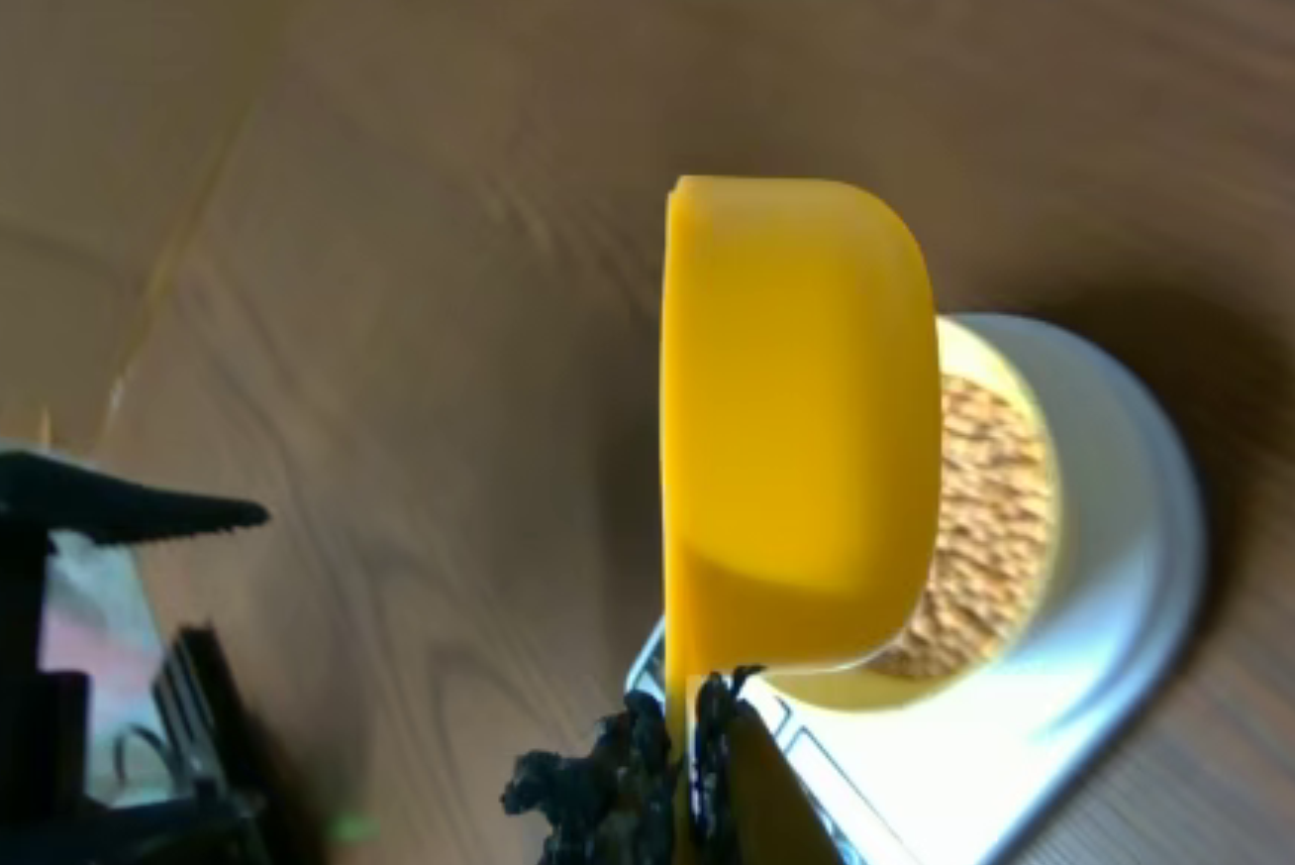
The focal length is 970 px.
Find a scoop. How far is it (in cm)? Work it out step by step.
Pixel: (800, 390)
Edge pixels: (800, 179), (800, 667)
Span in the image = 667 − 179 = 488 px
Physical span ≈ 5.6 cm
Depth = focal length × physical span ÷ span in the image = 970 × 5.6 ÷ 488 = 11.1 cm
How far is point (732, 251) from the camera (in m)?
0.11
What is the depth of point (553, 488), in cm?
48.9
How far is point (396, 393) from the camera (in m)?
0.60
